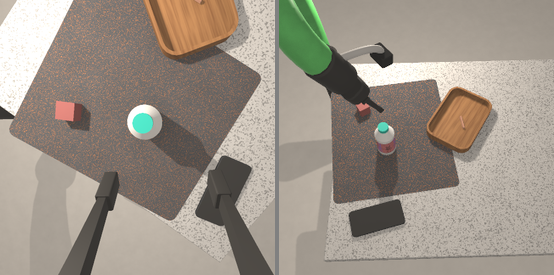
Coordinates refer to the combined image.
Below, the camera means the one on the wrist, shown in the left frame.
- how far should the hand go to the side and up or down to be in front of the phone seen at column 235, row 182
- 6 inches right and 8 inches down
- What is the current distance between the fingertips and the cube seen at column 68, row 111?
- About 13 inches
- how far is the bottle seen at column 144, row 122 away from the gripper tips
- About 7 inches
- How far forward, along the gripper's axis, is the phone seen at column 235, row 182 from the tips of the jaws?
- About 9 inches
